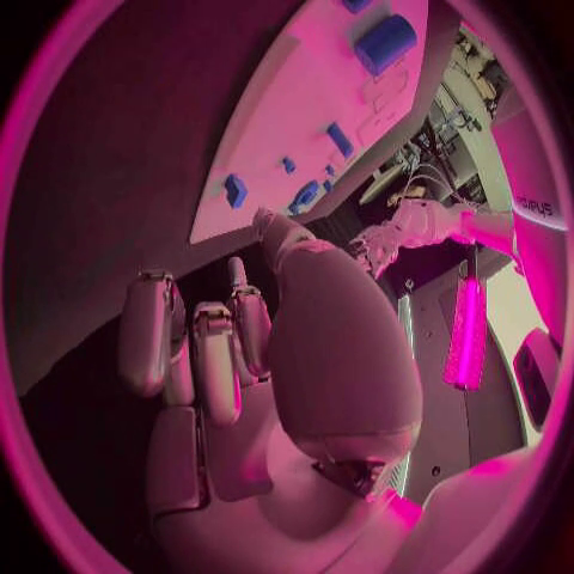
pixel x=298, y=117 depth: 123mm
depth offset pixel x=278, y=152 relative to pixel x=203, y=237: -65mm
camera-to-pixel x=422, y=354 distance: 1362mm
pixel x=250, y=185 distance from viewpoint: 190mm
